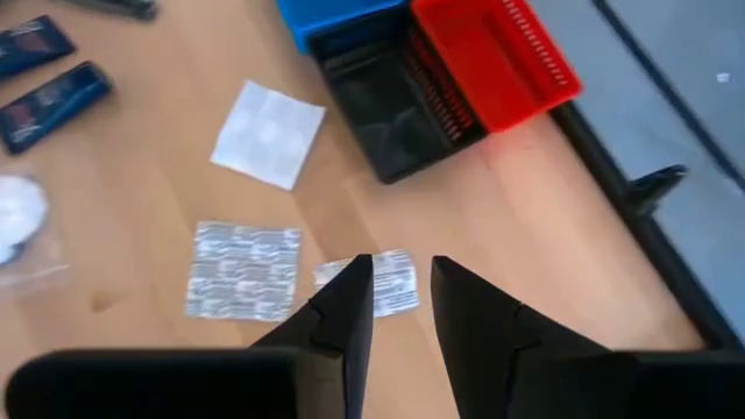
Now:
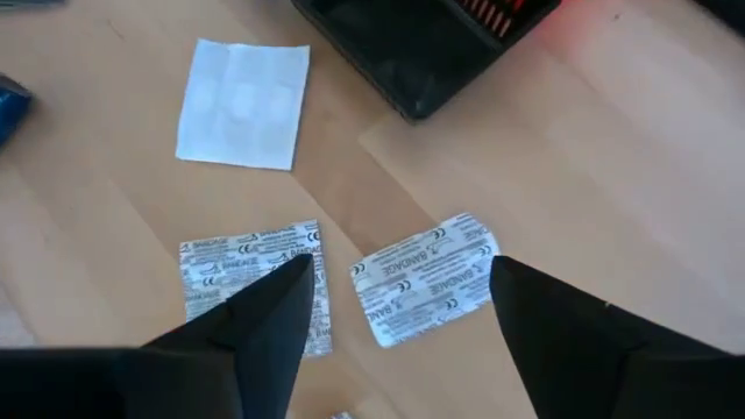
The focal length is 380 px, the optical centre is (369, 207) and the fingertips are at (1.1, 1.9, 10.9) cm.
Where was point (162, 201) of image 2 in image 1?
[191, 188]
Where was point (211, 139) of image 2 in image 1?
[239, 153]
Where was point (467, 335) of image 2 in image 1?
[382, 330]
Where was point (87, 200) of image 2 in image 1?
[134, 173]
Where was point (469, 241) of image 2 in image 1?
[398, 268]
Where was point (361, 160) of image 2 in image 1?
[341, 196]
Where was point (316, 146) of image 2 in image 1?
[312, 179]
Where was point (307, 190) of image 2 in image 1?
[298, 207]
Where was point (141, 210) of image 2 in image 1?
[174, 190]
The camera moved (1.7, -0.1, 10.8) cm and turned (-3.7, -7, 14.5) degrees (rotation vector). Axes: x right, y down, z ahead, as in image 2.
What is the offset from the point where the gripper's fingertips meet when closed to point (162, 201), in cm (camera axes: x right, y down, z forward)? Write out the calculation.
Match in image 1: (191, 188)
Lens distortion: small
With the camera's turn undone = (191, 188) rotated by (3.7, 7, -14.5) degrees = (242, 203)
Parallax in x = 242 − 162 = 80 px
Pixels from centre = 242 − 369 = -127 px
Depth = (focal length × move right − pixels from centre × move ahead) / parallax = (380 × 1.7 − (-127) × 10.8) / 80 = (646 − (-1371.6)) / 80 = 2017.6 / 80 = 25.2 cm
Right of the camera ≈ -13.9 cm
Down from the camera ≈ -0.4 cm
Offset = (right, down, depth) − fingertips = (-13.9, -0.4, 25.2) − (1.1, 1.9, 10.9) = (-15.0, -2.3, 14.3) cm
Between the fingers? no
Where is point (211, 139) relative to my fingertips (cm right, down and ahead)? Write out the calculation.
Match in image 1: (239, 153)
Lens distortion: small
With the camera's turn undone = (239, 153) rotated by (3.7, 7, -14.5) degrees = (276, 158)
Parallax in x = 276 − 211 = 65 px
Pixels from centre = 276 − 369 = -93 px
Depth = (focal length × move right − pixels from centre × move ahead) / parallax = (380 × 1.7 − (-93) × 10.8) / 65 = (646 − (-1004.4)) / 65 = 1650.4 / 65 = 25.4 cm
Right of the camera = (x − centre x) × depth / focal length = (211 − 369) × 25.4 / 380 = -10.6 cm
Down from the camera = (y − centre y) × depth / focal length = (139 − 207) × 25.4 / 380 = -4.5 cm
Offset = (right, down, depth) − fingertips = (-10.6, -4.5, 25.4) − (1.1, 1.9, 10.9) = (-11.7, -6.4, 14.5) cm
Between the fingers? no
